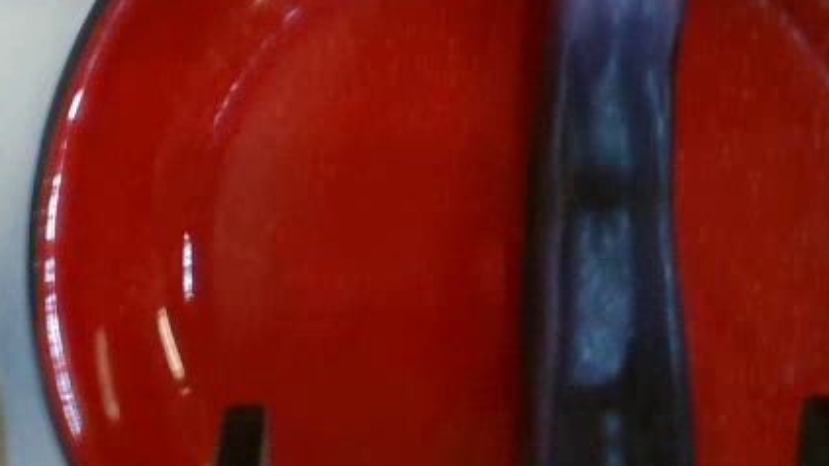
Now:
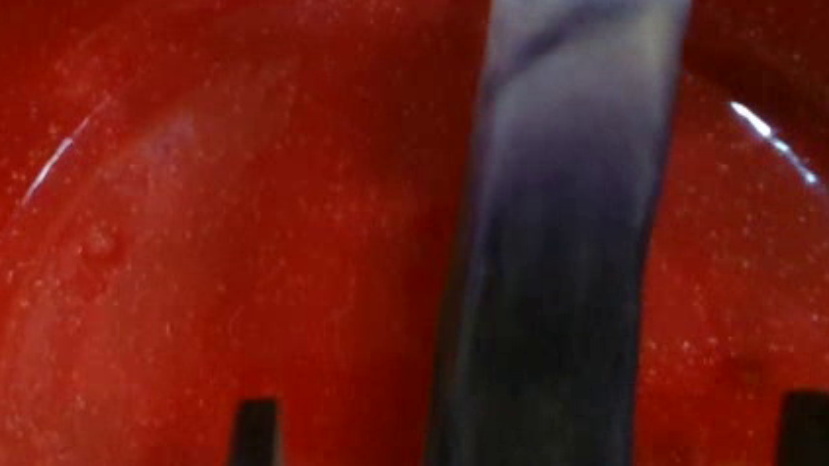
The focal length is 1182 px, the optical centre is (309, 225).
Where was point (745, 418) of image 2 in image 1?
[750, 210]
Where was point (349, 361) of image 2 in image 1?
[464, 186]
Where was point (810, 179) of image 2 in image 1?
[788, 38]
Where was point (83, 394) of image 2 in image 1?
[273, 219]
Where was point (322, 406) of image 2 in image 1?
[445, 219]
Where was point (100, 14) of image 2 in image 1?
out of view
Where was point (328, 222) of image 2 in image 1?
[445, 87]
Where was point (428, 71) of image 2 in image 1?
out of view
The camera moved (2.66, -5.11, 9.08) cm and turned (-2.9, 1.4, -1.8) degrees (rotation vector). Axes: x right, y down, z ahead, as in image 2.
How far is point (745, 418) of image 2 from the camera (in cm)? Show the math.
Match in image 1: (750, 210)
Lens distortion: small
Corrected for the turn = (750, 210) rotated by (2.9, -1.4, 1.8) degrees = (719, 164)
Disparity in y = 164 − 418 = -254 px
Pixels from centre = 164 − 225 = -61 px
Depth = (focal length × move down − pixels from centre × move ahead) ÷ disparity = (1182 × (-5.11) − (-61) × 9.08) ÷ (-254) = (-6040.02 − (-553.88)) ÷ (-254) = -5486.14 ÷ (-254) = 21.6 cm
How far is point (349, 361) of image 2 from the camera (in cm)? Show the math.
Match in image 1: (464, 186)
Lens distortion: small
Corrected for the turn = (464, 186) rotated by (2.9, -1.4, 1.8) degrees = (437, 131)
Disparity in y = 131 − 361 = -230 px
Pixels from centre = 131 − 225 = -94 px
Depth = (focal length × move down − pixels from centre × move ahead) ÷ disparity = (1182 × (-5.11) − (-94) × 9.08) ÷ (-230) = (-6040.02 − (-853.52)) ÷ (-230) = -5186.5 ÷ (-230) = 22.6 cm
